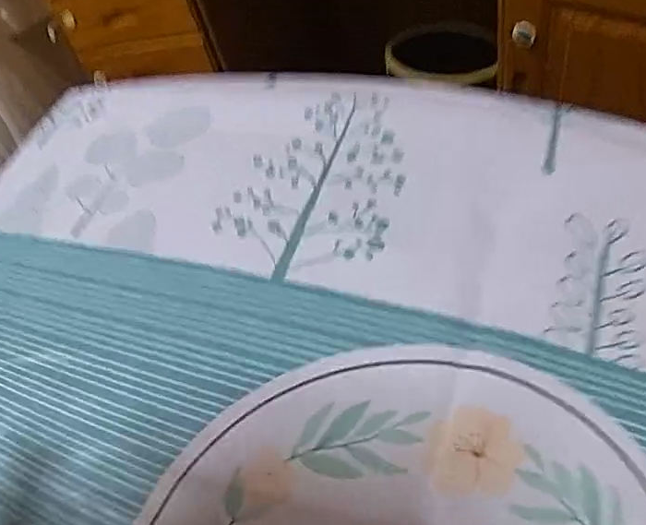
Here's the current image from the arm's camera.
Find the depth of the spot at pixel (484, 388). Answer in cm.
Its depth is about 18.8 centimetres.

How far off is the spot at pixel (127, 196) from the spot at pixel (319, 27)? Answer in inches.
My estimate is 41.2 inches.

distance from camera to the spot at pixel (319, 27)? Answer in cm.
Depth: 120.9 centimetres.

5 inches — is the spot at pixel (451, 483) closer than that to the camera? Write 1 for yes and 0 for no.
0

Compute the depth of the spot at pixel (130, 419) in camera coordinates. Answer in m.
0.211 metres, roughly.

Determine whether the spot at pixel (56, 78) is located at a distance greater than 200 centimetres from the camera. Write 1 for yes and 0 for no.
0

